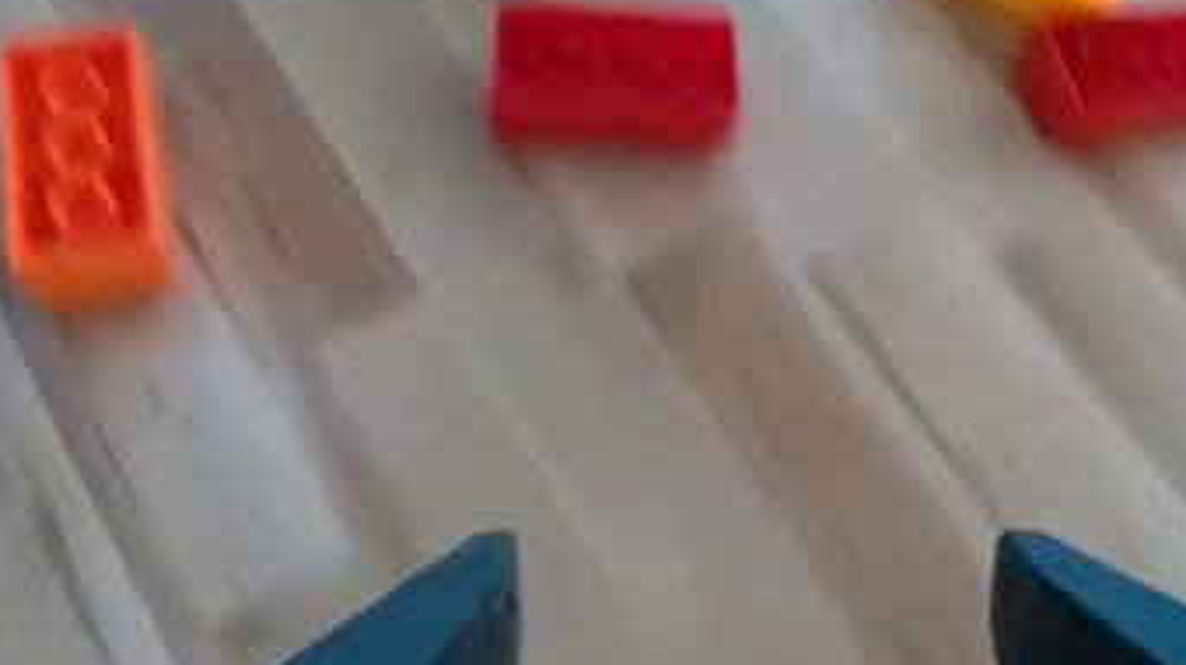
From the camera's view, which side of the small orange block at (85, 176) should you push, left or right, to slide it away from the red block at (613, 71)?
right
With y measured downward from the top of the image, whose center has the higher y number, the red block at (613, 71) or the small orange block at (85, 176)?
the small orange block
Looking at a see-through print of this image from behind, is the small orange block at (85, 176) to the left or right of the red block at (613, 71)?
right
